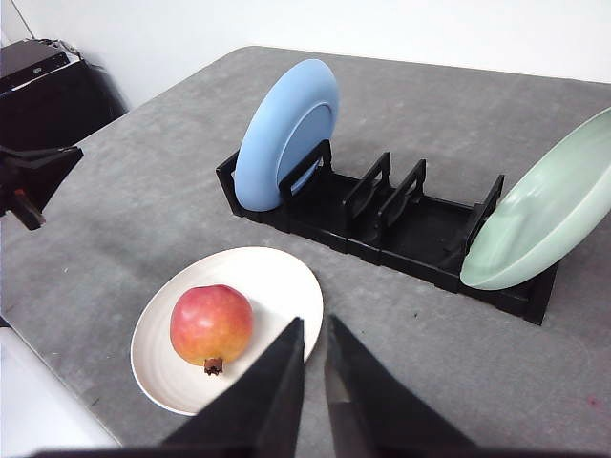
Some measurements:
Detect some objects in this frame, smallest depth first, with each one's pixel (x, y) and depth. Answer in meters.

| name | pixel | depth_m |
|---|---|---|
| light green plate | [564, 196] | 0.409 |
| blue plate | [300, 112] | 0.464 |
| white plate | [280, 287] | 0.482 |
| black dish rack | [404, 229] | 0.515 |

